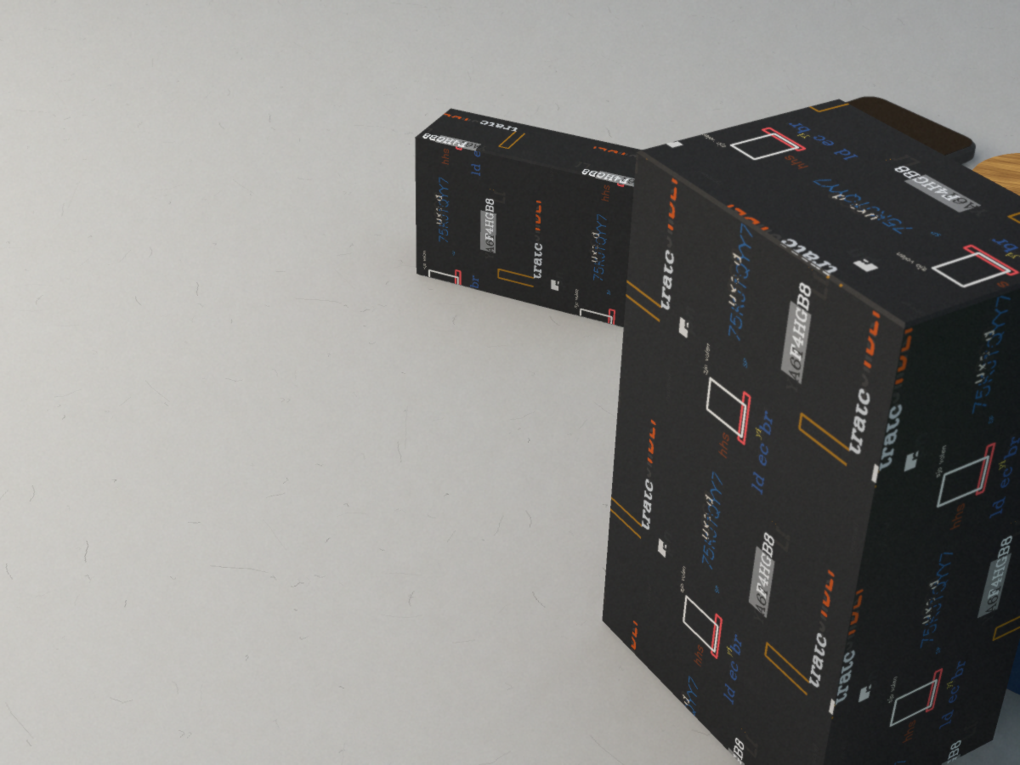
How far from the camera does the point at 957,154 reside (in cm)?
75.7

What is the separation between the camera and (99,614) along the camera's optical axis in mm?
490

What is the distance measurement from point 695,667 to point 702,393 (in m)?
0.087

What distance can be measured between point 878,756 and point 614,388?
8.22 inches

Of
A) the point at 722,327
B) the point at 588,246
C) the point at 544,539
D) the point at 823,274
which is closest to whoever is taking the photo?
the point at 823,274

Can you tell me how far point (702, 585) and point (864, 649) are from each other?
0.183 ft

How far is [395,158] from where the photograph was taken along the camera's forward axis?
2.479 ft

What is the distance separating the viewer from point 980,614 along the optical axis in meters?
0.415

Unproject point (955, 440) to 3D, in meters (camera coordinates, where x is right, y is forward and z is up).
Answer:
(0.102, 0.369, -0.013)

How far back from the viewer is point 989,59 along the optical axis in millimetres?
874

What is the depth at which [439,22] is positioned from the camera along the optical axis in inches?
35.43

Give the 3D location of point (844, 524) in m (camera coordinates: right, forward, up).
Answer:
(0.077, 0.374, -0.033)

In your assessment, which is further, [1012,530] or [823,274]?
[1012,530]

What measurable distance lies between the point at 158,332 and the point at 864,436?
0.342 meters

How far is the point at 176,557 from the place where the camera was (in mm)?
513

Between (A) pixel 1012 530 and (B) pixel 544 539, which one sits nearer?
(A) pixel 1012 530

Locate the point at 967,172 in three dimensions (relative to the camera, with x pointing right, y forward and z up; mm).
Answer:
(113, 399, 52)

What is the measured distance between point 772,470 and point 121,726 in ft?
0.645

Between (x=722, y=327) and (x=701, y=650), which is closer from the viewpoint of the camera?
(x=722, y=327)

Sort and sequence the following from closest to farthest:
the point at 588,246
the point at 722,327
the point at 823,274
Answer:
the point at 823,274, the point at 722,327, the point at 588,246

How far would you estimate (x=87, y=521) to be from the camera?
52.7 cm

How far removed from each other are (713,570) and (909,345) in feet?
0.358

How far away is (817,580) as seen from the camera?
0.390 m
